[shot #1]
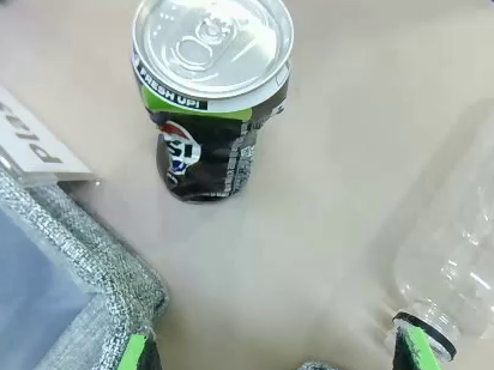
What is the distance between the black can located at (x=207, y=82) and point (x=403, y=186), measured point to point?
18.2cm

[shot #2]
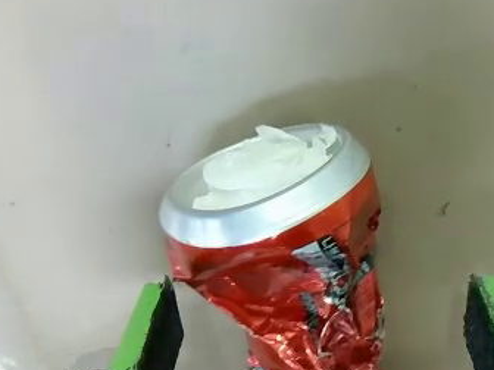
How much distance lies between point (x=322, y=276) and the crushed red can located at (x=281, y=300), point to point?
1.1cm

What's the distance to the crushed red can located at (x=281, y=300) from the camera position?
12.1cm

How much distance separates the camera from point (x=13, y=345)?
20.5cm

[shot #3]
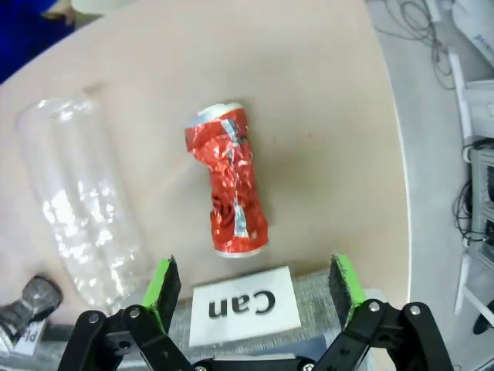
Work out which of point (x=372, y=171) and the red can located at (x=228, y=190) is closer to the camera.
The red can located at (x=228, y=190)

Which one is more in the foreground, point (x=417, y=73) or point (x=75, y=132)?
Point (x=75, y=132)

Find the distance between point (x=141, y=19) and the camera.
22.8cm

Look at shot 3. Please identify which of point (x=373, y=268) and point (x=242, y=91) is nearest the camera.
Point (x=242, y=91)

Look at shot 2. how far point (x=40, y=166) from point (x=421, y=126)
11.8cm

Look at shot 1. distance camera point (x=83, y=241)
16.3cm

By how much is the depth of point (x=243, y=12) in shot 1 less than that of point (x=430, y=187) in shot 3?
100.1cm

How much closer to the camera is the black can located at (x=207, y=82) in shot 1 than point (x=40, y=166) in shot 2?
2.5cm

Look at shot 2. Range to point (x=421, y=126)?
14.4cm

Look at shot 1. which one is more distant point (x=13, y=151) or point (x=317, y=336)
Point (x=317, y=336)

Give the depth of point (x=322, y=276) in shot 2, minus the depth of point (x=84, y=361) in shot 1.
-10.8cm

